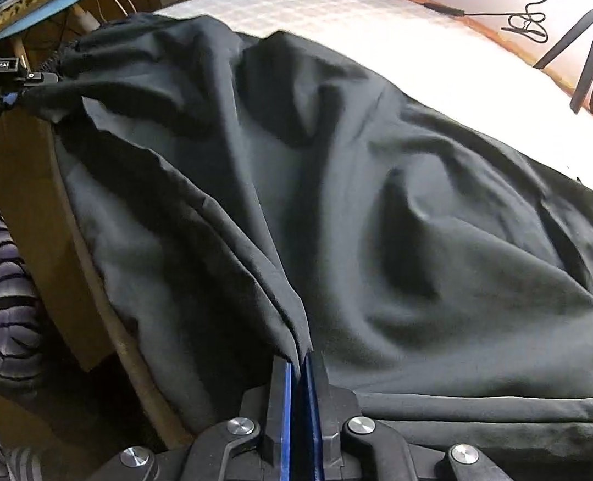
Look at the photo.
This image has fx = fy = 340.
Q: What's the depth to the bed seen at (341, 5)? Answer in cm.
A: ~46.6 centimeters
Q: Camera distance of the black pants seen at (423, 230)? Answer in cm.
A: ~15.9 centimeters
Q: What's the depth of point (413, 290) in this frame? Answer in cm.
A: ~14.9 centimeters
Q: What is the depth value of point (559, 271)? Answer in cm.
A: ~15.1 centimeters
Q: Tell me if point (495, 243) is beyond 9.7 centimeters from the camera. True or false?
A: True
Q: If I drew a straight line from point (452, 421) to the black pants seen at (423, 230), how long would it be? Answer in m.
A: ~0.090 meters
